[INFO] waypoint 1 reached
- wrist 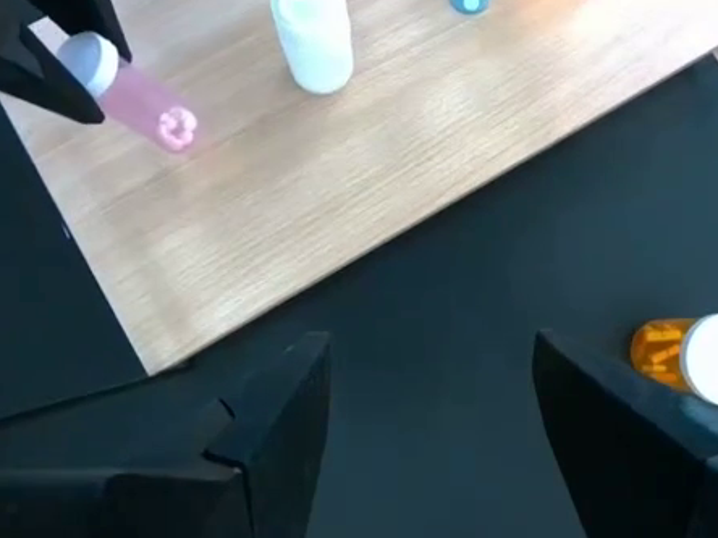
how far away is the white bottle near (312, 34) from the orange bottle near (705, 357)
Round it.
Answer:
23 cm
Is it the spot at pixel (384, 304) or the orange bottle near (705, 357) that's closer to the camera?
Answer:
the orange bottle near (705, 357)
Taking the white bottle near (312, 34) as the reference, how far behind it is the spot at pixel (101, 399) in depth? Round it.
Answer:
9 cm
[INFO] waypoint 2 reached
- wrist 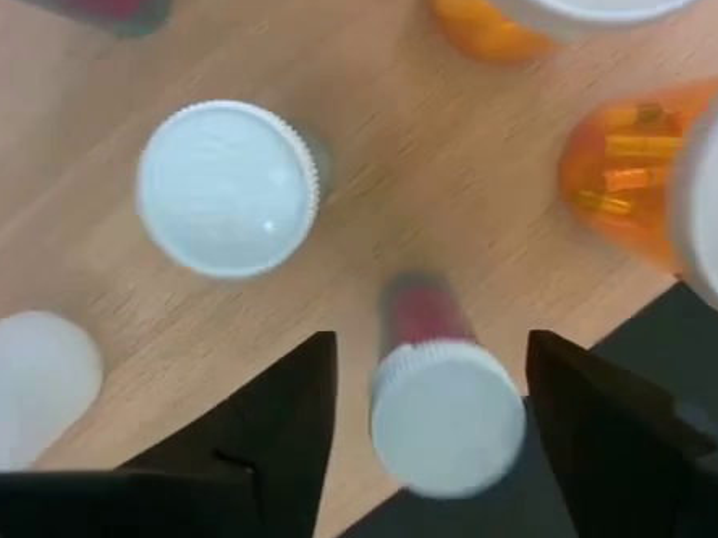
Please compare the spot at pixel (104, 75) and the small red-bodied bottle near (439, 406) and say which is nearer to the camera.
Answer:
the small red-bodied bottle near (439, 406)
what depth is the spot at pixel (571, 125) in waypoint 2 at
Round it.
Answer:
13 cm
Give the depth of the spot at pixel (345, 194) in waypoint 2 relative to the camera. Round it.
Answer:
14 cm
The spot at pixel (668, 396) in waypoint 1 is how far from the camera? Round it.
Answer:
7 cm
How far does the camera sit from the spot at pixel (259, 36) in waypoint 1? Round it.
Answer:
28 cm
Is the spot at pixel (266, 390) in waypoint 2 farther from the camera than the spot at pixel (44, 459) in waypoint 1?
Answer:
nope
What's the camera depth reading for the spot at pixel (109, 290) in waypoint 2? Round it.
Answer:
15 cm
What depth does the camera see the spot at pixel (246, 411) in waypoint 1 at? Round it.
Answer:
7 cm
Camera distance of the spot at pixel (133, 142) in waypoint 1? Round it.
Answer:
28 cm
